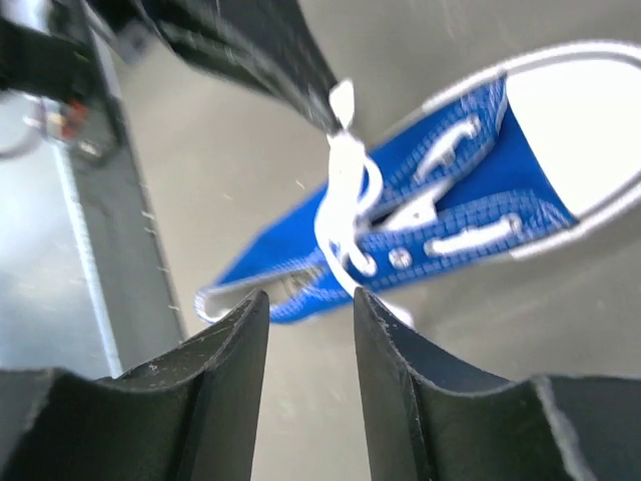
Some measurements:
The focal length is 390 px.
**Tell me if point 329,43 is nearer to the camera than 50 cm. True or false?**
true

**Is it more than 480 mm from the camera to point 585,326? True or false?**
false

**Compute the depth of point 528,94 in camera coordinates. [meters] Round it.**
0.17 m

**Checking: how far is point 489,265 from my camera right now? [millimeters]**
219 mm

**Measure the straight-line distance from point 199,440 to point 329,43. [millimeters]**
261 mm

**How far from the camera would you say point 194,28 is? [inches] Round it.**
6 in

